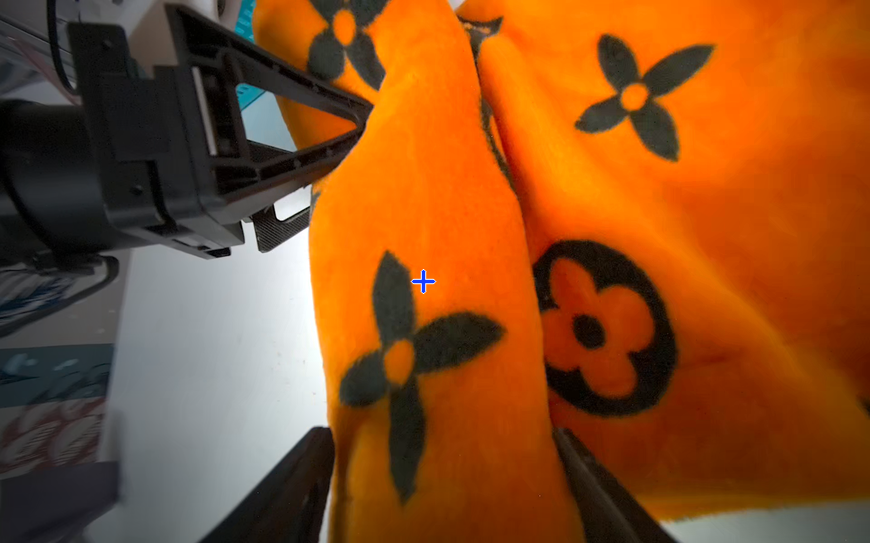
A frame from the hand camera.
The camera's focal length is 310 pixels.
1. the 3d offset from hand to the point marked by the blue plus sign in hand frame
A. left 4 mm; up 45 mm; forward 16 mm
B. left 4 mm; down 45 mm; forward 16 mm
A
